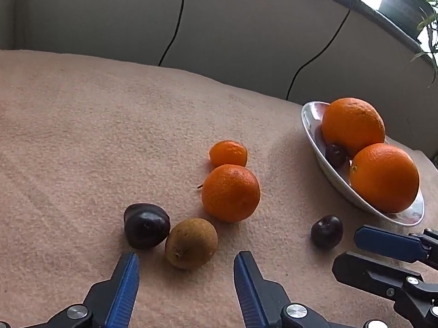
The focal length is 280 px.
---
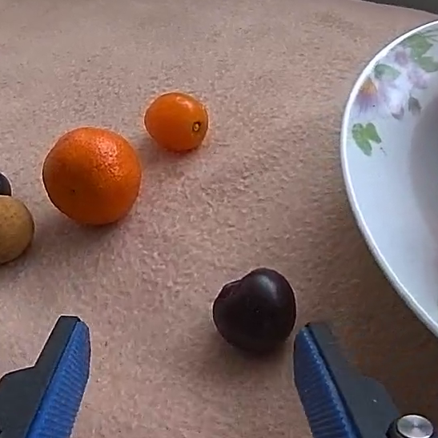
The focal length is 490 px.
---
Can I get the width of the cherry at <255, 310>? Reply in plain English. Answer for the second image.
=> The cherry at <255, 310> is approximately 2.5 cm in width.
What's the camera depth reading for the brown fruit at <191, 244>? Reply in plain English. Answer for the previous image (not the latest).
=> Looking through the camera, the brown fruit at <191, 244> is about 14.2 cm away.
